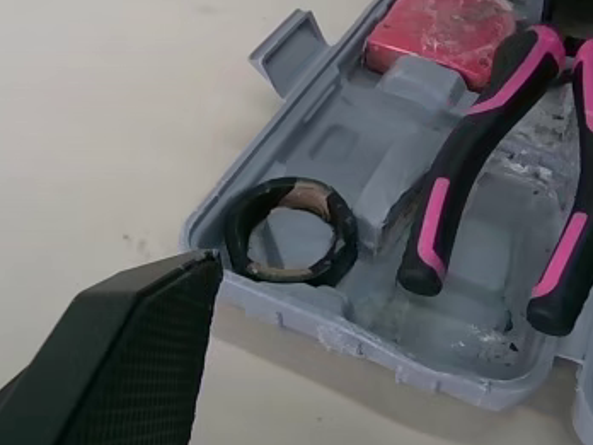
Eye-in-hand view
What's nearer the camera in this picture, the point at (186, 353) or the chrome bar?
This photo doesn't show any chrome bar.
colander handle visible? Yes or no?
No.
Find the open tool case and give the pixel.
(362, 338)
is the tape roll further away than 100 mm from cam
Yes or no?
Yes.
